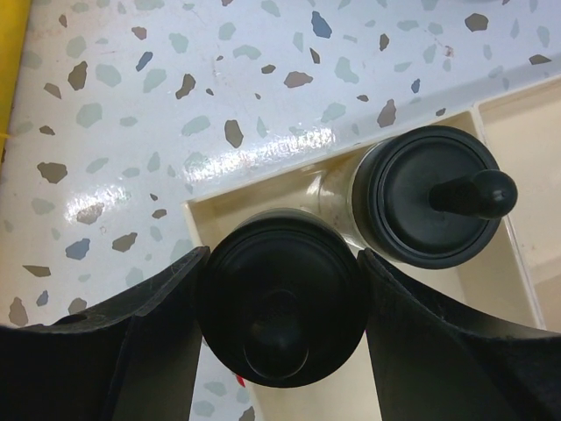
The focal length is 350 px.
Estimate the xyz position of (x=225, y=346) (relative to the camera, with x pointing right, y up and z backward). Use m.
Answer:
(-0.021, -0.045, -0.118)

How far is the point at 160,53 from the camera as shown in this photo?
243 millimetres

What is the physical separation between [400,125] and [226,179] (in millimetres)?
136

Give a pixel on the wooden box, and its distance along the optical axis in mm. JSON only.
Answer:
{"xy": [254, 203], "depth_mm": 246}

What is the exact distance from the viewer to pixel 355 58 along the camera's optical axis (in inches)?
10.08

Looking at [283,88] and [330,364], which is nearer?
[330,364]

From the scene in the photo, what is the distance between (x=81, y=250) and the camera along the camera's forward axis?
24.0 centimetres

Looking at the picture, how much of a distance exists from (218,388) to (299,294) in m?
0.179

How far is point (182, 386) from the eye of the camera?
10.7 cm

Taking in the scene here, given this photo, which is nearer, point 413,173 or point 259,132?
point 413,173

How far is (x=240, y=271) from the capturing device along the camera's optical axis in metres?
0.116

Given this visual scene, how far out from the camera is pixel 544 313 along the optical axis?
0.270 m

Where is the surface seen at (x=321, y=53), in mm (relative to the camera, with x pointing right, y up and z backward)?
(25, 120, -254)

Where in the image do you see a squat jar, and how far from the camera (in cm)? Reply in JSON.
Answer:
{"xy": [280, 320], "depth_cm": 10.1}

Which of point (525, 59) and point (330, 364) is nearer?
point (330, 364)

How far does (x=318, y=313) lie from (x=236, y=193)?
0.335ft

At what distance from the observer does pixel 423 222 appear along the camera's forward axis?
143 millimetres

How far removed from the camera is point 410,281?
0.345ft

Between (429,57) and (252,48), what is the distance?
135 mm
